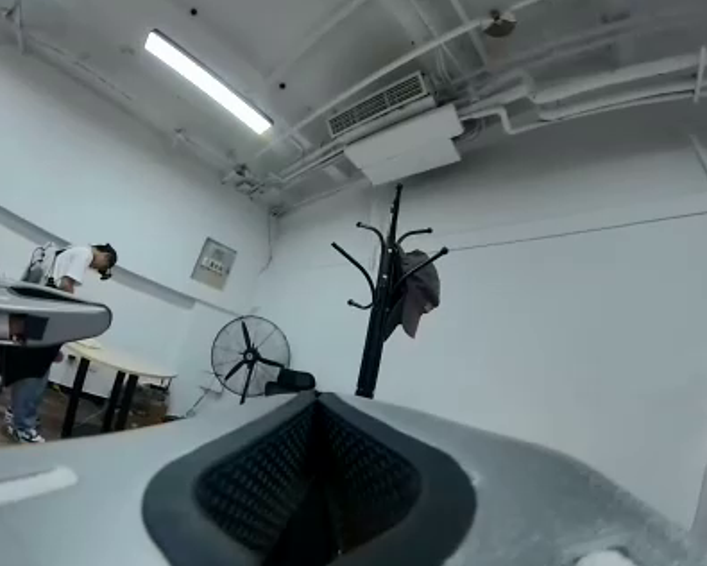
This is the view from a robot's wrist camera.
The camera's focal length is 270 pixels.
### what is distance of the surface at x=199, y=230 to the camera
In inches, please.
106.2 in.

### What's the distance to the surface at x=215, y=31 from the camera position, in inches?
58.4 in.

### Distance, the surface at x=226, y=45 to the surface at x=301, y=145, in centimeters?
117.0 cm.

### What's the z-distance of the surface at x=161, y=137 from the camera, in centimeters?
229.4 cm.

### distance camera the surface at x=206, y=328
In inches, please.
110.0 in.

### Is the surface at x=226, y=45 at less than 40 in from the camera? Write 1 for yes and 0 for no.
0

